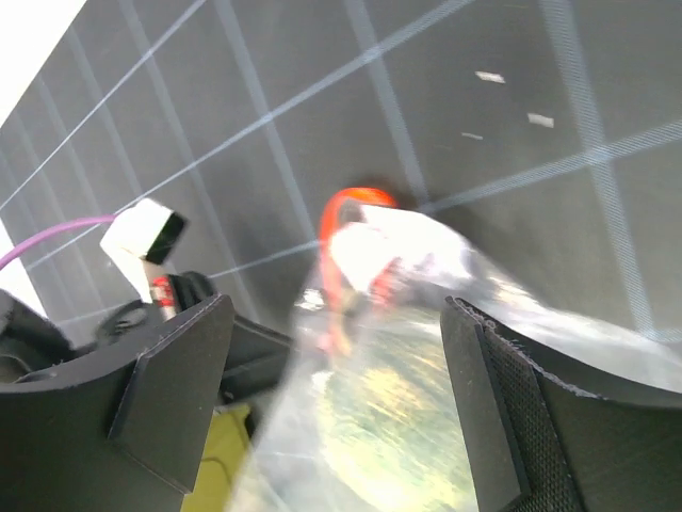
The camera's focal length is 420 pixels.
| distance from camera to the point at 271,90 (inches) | 12.7 |
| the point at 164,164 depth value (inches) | 16.6 |
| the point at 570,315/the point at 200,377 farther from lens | point at 570,315 |
